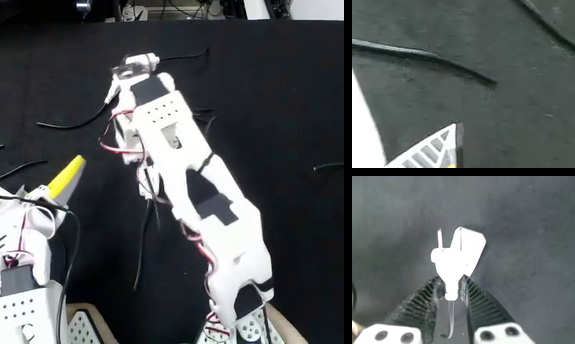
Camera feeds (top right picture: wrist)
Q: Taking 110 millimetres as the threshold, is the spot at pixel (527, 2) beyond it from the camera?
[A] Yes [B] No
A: A
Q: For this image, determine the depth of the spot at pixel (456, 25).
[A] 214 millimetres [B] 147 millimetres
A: A
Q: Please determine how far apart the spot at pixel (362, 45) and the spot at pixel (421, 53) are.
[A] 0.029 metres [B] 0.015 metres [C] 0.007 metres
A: A
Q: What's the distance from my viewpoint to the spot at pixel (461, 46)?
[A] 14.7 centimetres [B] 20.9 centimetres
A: B
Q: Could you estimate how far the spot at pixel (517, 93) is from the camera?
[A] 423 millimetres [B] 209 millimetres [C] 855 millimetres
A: B
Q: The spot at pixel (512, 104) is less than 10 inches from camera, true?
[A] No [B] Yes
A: B
